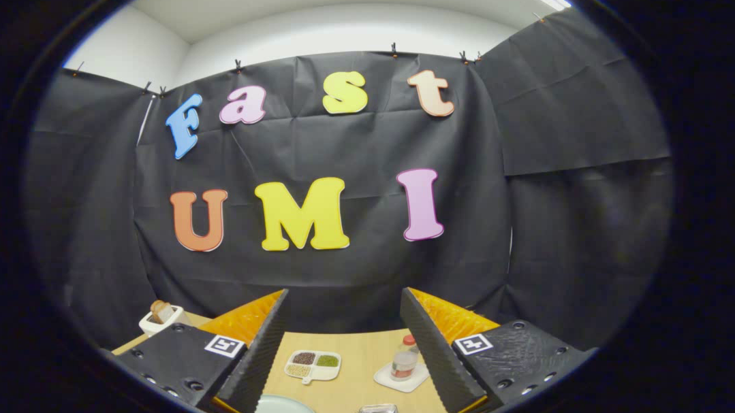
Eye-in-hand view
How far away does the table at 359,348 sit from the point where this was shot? 0.58 m
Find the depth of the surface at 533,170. 0.70 m
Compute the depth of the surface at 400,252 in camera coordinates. 0.80 m
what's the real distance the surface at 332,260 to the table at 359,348 0.39 m
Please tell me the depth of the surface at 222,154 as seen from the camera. 0.71 m
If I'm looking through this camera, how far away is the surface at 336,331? 0.77 m
